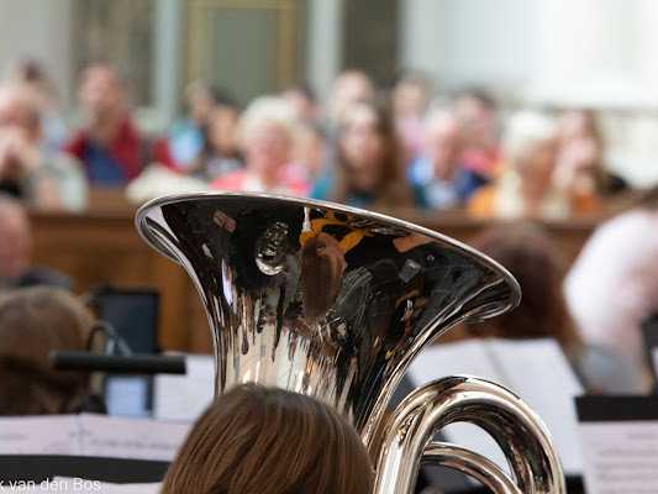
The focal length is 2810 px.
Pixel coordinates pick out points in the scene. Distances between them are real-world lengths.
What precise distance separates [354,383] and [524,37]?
21431 millimetres

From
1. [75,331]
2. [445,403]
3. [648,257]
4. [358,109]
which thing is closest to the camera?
[445,403]

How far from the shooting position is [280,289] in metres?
2.81

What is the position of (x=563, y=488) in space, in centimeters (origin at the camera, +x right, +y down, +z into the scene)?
(23, 24, 279)

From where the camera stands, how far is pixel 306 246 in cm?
280

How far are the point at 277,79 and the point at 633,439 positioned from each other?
23.2 metres

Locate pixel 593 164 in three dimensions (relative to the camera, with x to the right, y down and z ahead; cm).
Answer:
(137, -43, 1457)

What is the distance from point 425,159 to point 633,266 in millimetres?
6989

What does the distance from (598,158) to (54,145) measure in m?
3.03

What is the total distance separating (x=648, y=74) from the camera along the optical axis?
21681 mm

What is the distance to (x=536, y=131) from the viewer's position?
11389 mm

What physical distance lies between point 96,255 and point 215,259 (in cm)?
833

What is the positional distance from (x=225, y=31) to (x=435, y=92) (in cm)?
265

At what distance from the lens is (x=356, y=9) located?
27.2 meters

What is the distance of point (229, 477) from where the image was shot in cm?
207

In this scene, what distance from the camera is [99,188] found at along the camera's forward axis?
1364cm

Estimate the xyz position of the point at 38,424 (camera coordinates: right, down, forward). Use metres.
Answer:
(-0.37, 0.23, 3.60)

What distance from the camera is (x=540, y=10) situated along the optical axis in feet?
78.6

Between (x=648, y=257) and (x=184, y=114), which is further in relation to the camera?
(x=184, y=114)

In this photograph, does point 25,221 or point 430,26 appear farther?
point 430,26

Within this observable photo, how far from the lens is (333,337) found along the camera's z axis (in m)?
2.80

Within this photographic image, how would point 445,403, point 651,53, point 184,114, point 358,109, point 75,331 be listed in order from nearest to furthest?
point 445,403 → point 75,331 → point 358,109 → point 651,53 → point 184,114
